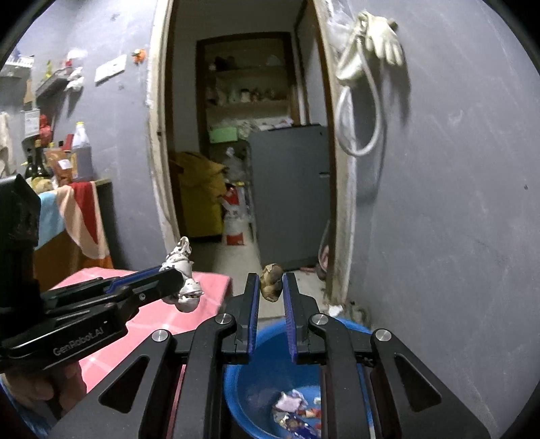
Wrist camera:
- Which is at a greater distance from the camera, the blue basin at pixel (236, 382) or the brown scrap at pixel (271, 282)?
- The blue basin sits farther back.
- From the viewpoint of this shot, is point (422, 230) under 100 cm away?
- Yes.
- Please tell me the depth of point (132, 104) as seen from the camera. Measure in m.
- The depth is 0.578 m.
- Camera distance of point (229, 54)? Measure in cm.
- That's 154.1 cm.
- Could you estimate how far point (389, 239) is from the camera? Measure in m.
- It's roughly 0.668 m from the lens.
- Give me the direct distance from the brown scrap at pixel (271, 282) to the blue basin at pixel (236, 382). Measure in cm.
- It comes to 27.0 cm.
